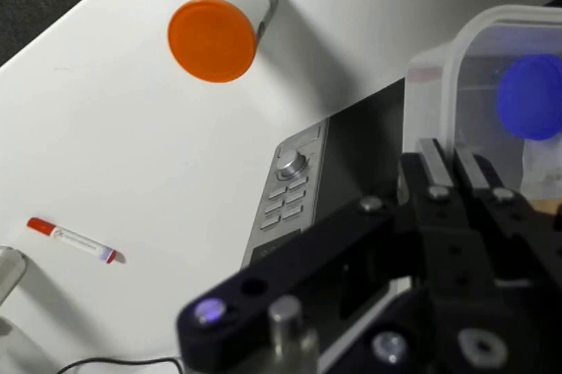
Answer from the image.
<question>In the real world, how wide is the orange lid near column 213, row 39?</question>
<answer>3.0 inches</answer>
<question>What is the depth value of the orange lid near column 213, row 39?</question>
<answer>15.9 inches</answer>
